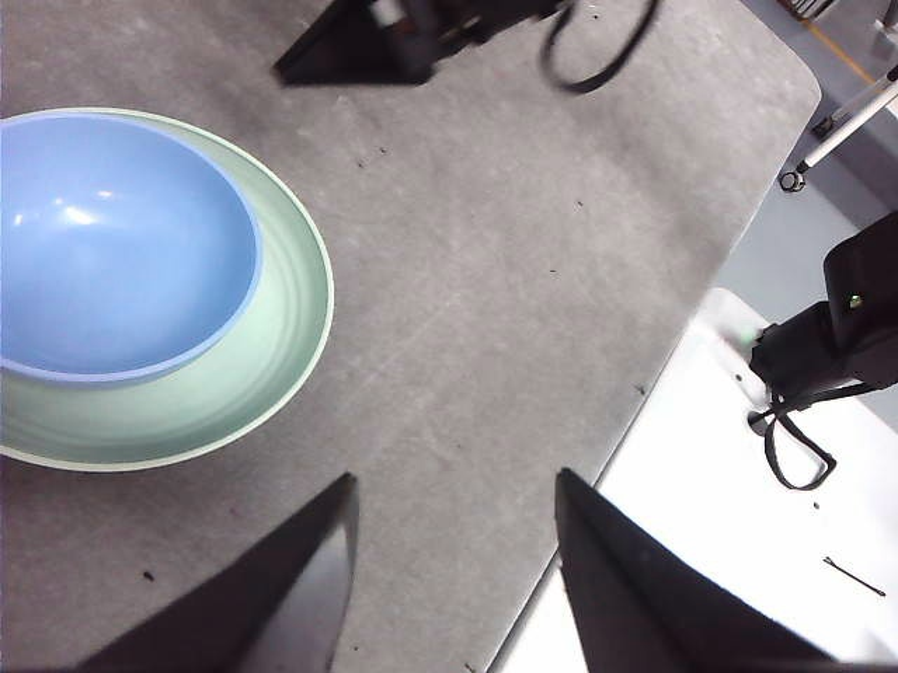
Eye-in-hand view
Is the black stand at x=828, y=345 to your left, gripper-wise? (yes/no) no
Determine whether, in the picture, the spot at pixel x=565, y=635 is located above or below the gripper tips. The spot at pixel x=565, y=635 appears below the gripper tips in the picture.
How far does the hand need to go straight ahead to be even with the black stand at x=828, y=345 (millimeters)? 307 millimeters.
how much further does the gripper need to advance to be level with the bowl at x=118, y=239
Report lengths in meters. The bowl at x=118, y=239 is 0.208 meters ahead.
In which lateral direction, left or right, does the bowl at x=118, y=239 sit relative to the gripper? That's left.
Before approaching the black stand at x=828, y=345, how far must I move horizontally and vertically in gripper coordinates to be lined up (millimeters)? It's 253 millimeters right and 89 millimeters down in the gripper's frame.
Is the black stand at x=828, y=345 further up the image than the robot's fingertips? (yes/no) Yes.
